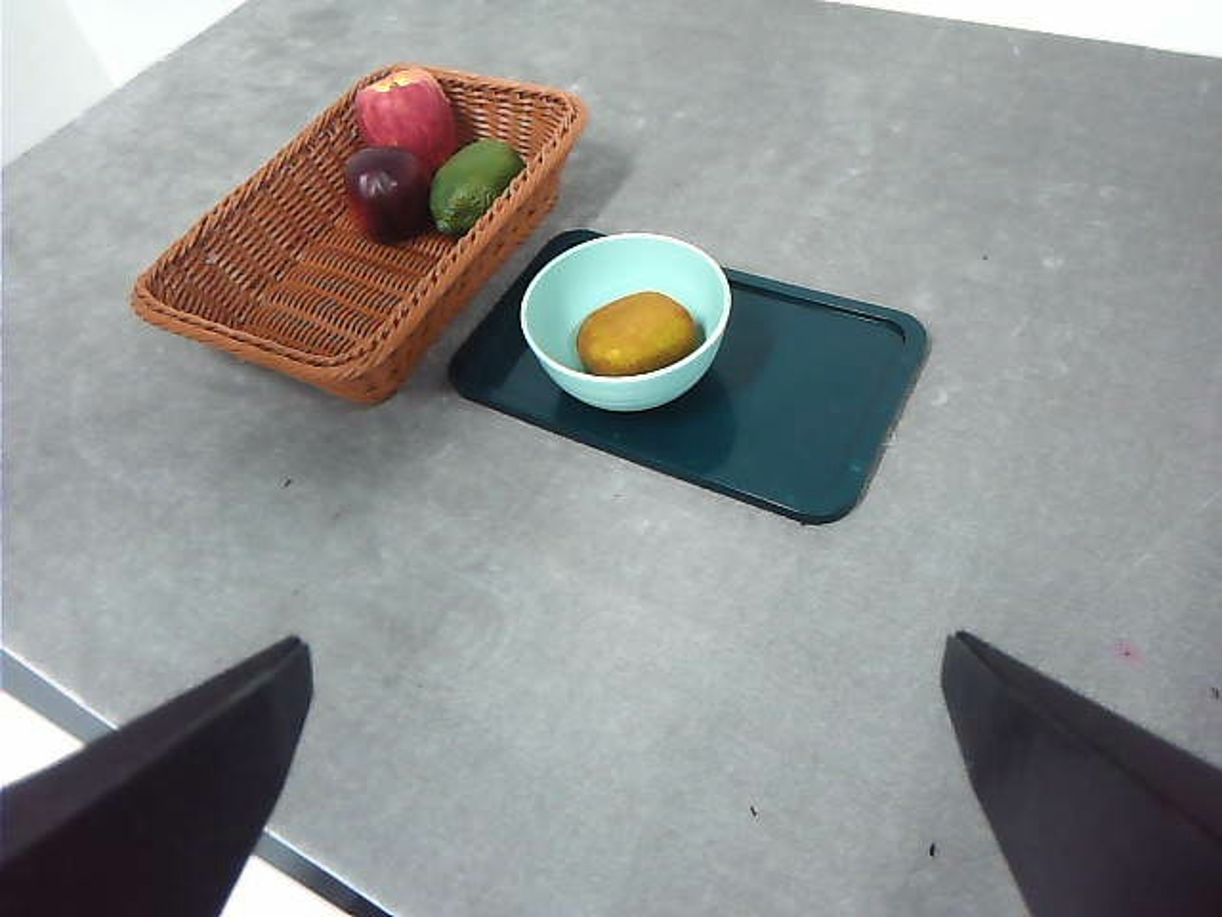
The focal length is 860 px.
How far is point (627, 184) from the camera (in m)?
0.649
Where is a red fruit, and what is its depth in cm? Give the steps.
Location: (405, 109)
Edges: (370, 144), (449, 105)
Size in the image = √((449 − 370)² + (144 − 105)²) = 88 px
Actual size ≈ 6.3 cm
Depth = focal length × actual size ÷ size in the image = 860 × 6.3 ÷ 88 = 61.6 cm
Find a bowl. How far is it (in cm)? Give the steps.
Location: (604, 268)
Edges: (522, 321), (726, 321)
Size in the image = 726 − 522 = 204 px
Actual size ≈ 11.5 cm
Depth = focal length × actual size ÷ size in the image = 860 × 11.5 ÷ 204 = 48.5 cm
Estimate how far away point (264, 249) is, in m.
0.601
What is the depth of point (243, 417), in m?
0.544
